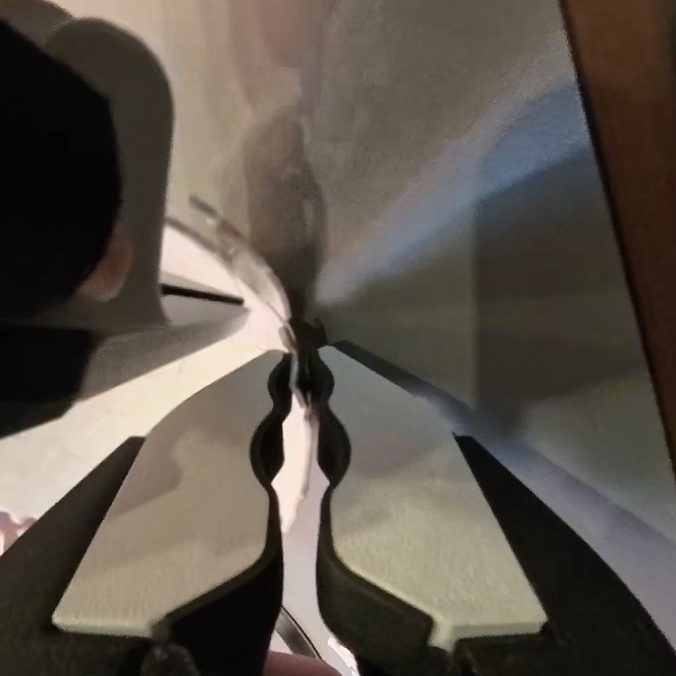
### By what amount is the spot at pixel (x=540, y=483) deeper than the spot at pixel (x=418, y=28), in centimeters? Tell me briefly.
Around 2.3 cm deeper.

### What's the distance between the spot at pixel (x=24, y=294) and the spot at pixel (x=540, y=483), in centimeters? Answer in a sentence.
It comes to 10.3 cm.

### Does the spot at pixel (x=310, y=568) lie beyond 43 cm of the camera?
No.

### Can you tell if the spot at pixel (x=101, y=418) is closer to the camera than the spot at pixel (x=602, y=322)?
No.

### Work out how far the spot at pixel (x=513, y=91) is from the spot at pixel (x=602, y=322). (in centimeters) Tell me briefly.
Around 3.8 cm.

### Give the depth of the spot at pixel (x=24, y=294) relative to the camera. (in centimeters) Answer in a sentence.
It's roughly 6.1 cm from the lens.

